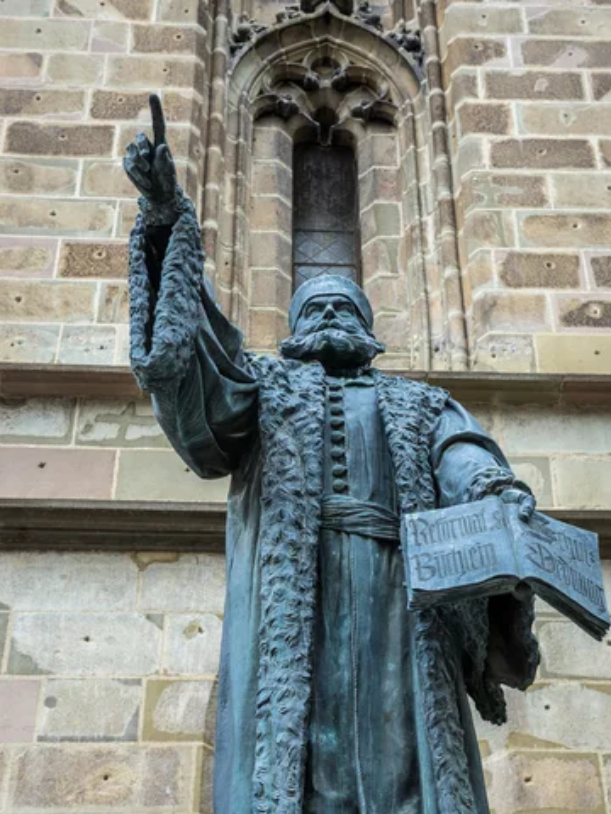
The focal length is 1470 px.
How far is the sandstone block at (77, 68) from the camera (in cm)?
834.4
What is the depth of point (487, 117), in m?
8.30
